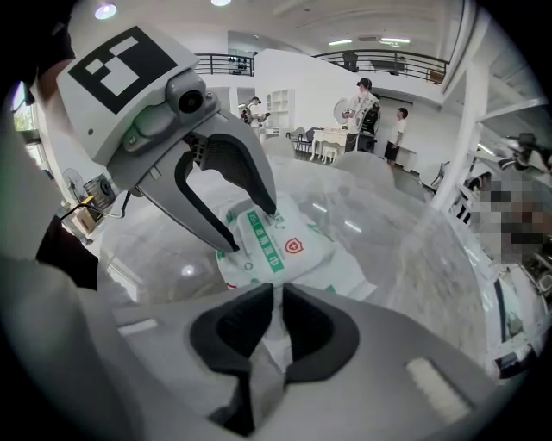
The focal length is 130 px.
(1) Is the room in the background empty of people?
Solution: No, people are standing there.
(2) depth of pixel (x=247, y=256)
I need it in mm. Number only.
Solution: 127
(3) How far off is the point near (x=264, y=241) from whoever took this picture (mm)? Number only.
Solution: 133
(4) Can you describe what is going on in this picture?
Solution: A gripper with a black-and-white square marker on it is reaching for a white plastic packet with green and red printing on a shiny pale surface. Another set of gripper jaws shows at the bottom of the view. Behind them is a bright white room with a few people standing around and a railed upper level.
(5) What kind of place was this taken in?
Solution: It was taken indoors, in a large bright room with white walls and a railed upper level.
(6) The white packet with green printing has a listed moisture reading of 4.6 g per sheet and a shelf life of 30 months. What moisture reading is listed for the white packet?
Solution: The listed moisture reading is 4.6 g per sheet.
(7) How far is pixel (x=245, y=216) from me, looking through this camera (mm)? Number only.
Solution: 158
(8) What depth does the camera see pixel (x=266, y=280) at (mm)? Number only.
Solution: 113
